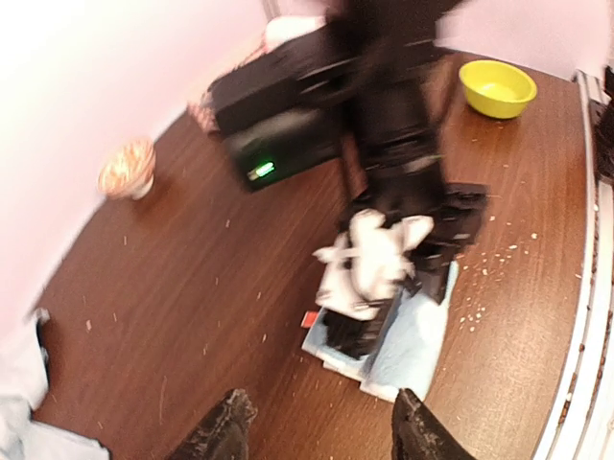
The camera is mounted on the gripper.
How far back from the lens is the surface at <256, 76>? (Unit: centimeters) ~15 centimeters
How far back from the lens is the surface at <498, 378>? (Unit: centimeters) ~24 centimeters
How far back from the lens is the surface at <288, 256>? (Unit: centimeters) ~36 centimeters
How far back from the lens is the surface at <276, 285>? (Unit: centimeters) ~34 centimeters
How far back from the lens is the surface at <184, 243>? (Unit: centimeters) ~40 centimeters
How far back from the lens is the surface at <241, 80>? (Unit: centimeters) ~15 centimeters
